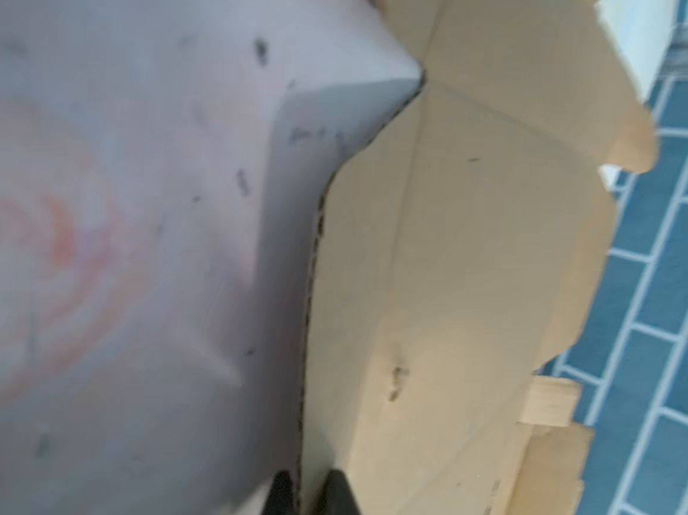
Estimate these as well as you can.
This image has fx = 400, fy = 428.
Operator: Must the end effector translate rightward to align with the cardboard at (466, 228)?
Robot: yes
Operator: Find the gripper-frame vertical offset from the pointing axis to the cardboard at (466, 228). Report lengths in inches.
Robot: up: 1.4 in
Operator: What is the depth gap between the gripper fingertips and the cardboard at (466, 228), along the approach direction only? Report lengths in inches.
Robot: 2.5 in
